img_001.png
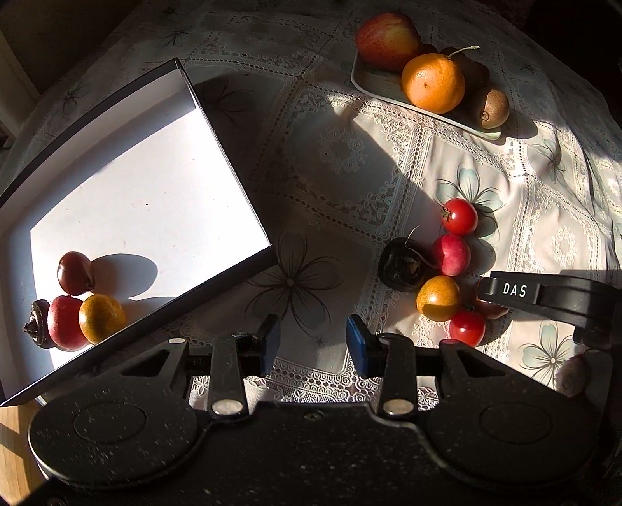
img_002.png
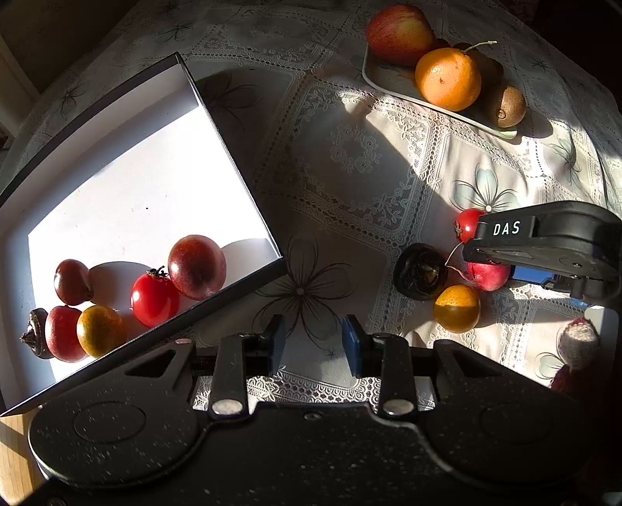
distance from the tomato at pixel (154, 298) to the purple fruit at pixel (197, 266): 1.3 inches
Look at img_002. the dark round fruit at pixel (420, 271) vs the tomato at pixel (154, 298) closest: the tomato
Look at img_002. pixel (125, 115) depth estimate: 8.1 inches
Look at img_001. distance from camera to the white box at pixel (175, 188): 8.2 inches
